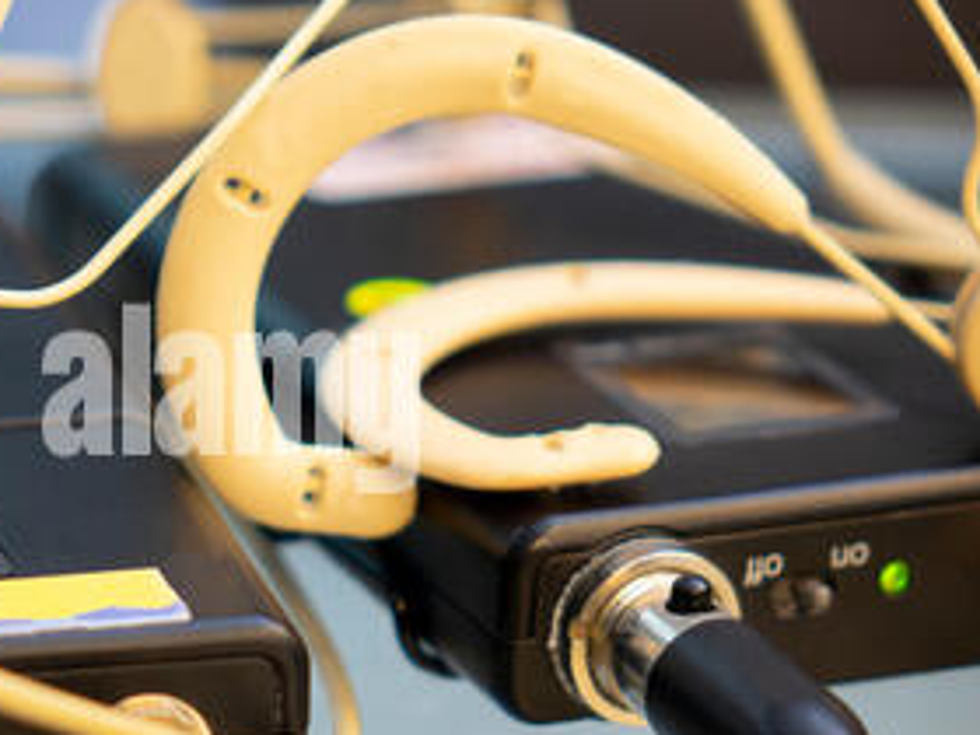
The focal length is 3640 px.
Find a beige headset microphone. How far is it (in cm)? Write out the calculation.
Location: (460, 89)
Opposite edges: (166, 341), (775, 166)
Size in pixels = √((775 − 166)² + (341 − 166)²) = 634 px
True size ≈ 5.5 cm
Depth = focal length × true size ÷ size in pixels = 3640 × 5.5 ÷ 634 = 31.6 cm
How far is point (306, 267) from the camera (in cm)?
38.2
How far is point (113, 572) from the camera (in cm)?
30.7
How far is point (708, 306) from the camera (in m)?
0.361
